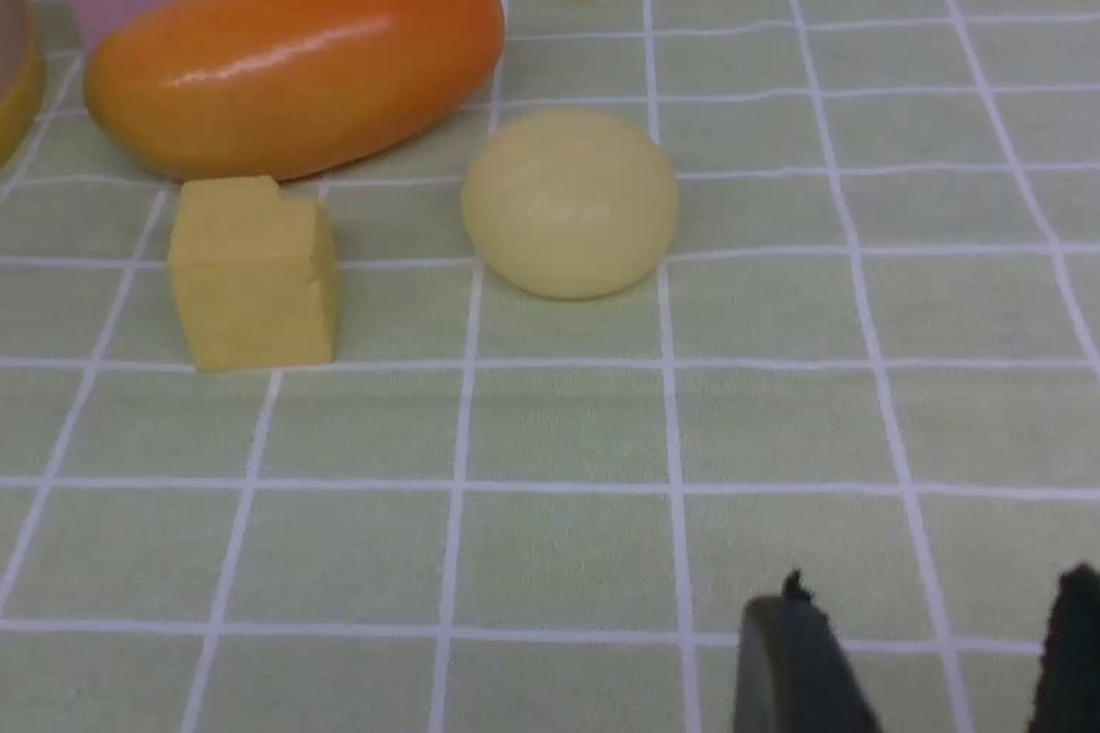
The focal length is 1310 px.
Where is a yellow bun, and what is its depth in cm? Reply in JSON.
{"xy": [571, 181], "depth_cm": 32.2}
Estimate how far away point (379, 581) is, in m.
0.278
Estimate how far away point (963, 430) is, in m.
0.292
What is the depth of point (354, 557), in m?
0.284
